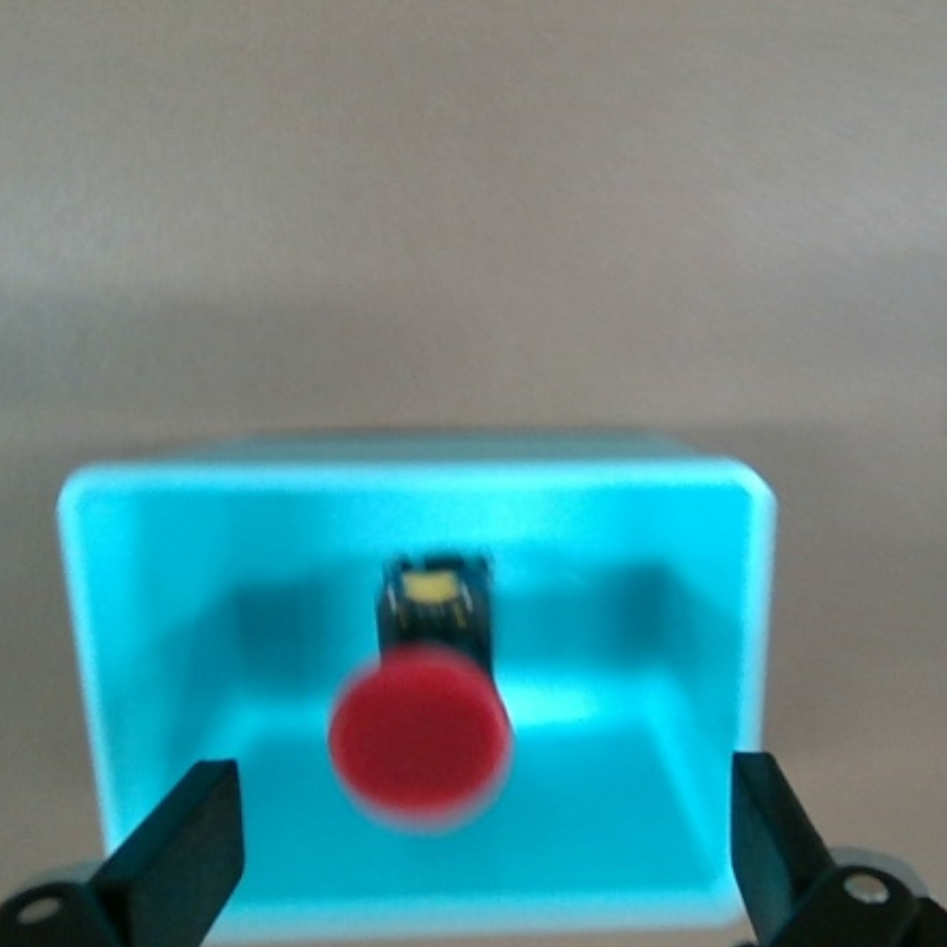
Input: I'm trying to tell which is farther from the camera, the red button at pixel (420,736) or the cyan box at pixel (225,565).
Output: It's the cyan box.
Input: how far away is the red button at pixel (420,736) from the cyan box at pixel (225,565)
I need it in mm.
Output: Roughly 100 mm in a straight line.
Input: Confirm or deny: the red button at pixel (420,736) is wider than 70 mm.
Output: Nope.
